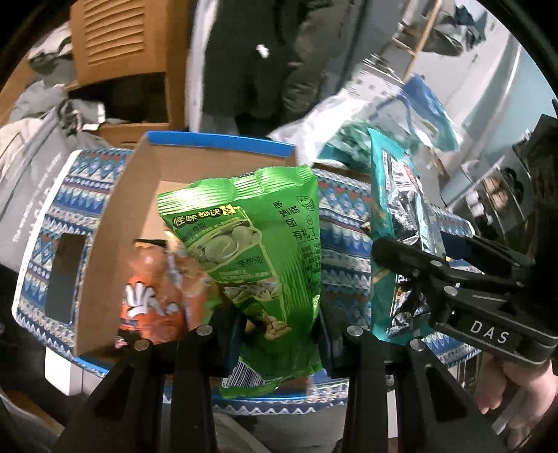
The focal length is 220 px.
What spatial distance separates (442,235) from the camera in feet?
0.47

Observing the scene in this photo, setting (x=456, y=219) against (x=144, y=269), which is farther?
(x=456, y=219)

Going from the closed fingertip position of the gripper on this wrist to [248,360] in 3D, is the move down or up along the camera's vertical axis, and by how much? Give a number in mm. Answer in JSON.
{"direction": "down", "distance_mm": 29}

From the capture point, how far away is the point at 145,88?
0.53 meters

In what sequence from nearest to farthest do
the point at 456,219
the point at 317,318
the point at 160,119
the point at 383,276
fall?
the point at 317,318 < the point at 383,276 < the point at 456,219 < the point at 160,119

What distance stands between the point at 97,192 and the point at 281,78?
1.612 feet

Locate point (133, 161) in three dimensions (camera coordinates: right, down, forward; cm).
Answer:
(-19.4, -9.8, 22.7)

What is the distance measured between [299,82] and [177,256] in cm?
46.1

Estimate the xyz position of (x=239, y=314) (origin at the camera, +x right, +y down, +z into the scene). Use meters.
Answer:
(-0.018, 0.037, 0.091)

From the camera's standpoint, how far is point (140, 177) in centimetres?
25.6

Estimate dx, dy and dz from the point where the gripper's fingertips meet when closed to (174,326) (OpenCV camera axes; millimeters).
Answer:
(-114, 68, 71)

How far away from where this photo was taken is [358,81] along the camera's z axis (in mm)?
562

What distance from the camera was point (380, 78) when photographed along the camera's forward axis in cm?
53.5

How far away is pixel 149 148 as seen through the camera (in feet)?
0.87

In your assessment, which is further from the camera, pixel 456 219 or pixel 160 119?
pixel 160 119

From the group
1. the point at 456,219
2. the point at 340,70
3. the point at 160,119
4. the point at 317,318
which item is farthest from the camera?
the point at 160,119

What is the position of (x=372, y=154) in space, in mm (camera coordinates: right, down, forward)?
(65, -55, 129)

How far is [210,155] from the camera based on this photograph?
294 millimetres

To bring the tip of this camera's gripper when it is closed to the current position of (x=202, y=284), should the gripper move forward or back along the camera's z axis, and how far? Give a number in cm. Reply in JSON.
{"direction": "forward", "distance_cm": 7.3}

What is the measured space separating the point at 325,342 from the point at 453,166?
6.454 feet

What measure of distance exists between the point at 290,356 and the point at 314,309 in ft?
0.10

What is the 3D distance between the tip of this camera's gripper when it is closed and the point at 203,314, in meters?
0.10

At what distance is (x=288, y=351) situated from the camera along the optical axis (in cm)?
9.5

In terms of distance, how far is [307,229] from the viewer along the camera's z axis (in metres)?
0.08

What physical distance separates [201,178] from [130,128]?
57.9 centimetres

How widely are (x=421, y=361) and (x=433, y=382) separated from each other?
0.034 ft
